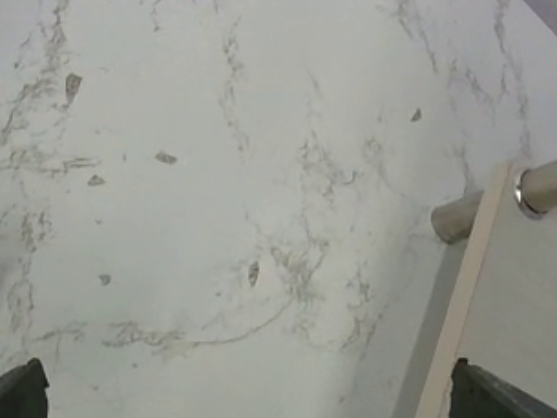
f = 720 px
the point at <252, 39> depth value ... 42.0 cm
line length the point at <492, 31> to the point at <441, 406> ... 32.8 cm
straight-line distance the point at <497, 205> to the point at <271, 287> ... 13.1 cm
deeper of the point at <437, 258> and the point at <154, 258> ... the point at <437, 258>
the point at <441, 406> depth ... 32.6 cm
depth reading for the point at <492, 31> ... 55.2 cm
